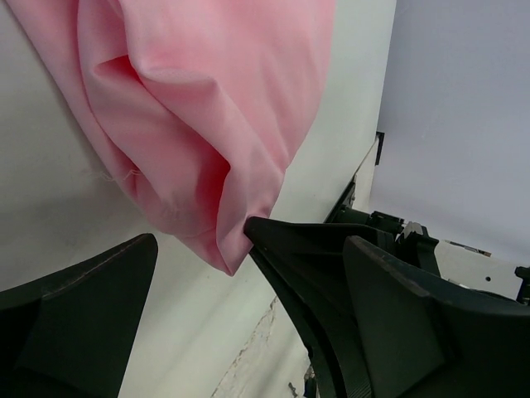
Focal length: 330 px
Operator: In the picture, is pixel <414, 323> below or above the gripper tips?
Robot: Pixel <414, 323> appears below the gripper tips in the picture.
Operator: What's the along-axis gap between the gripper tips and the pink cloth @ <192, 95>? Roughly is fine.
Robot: The forward distance from the fingertips along the approach axis to the pink cloth @ <192, 95> is 4 cm.
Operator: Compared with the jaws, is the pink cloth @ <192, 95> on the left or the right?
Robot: With respect to the fingers, the pink cloth @ <192, 95> is located on the left.
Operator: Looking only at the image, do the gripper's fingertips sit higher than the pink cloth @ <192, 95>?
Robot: No.
